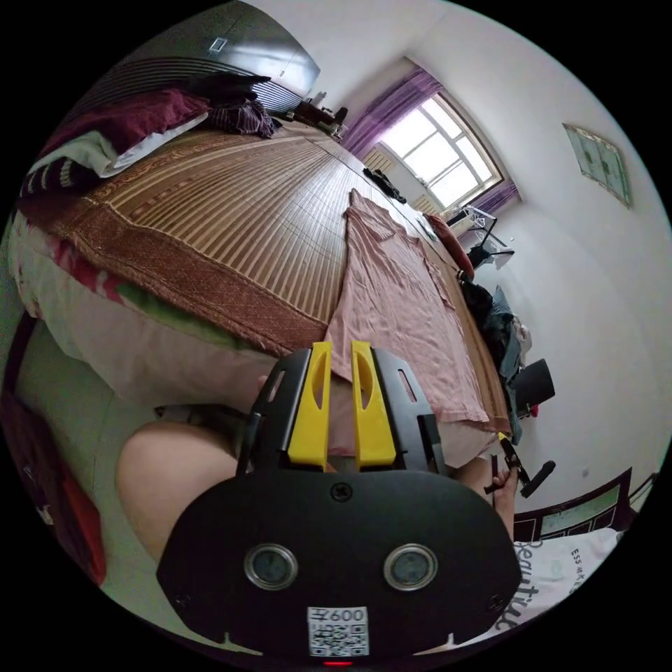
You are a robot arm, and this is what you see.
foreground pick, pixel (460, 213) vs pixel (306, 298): pixel (306, 298)
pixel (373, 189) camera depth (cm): 153
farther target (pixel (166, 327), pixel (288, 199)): pixel (288, 199)
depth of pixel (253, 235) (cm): 42
